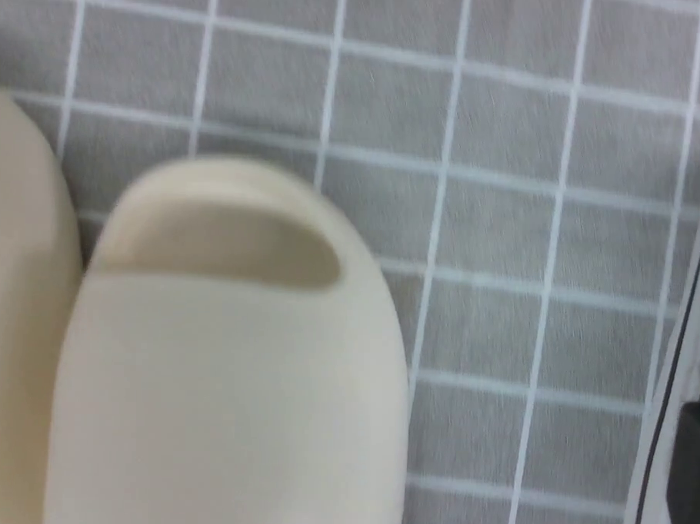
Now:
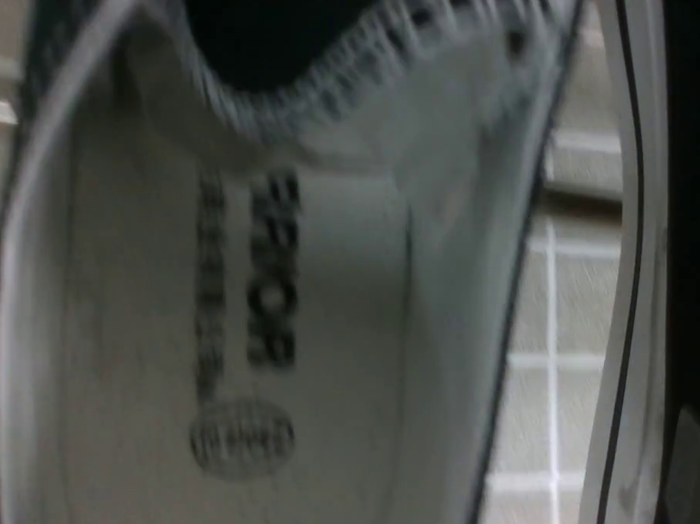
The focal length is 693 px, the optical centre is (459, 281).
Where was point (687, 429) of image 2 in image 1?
on the gripper
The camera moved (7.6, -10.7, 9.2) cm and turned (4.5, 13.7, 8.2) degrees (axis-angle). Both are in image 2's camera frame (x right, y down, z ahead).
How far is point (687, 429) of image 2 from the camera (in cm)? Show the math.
Match in image 1: it moves with the camera, so can't triangulate
Depth by eye ~ 11.1 cm
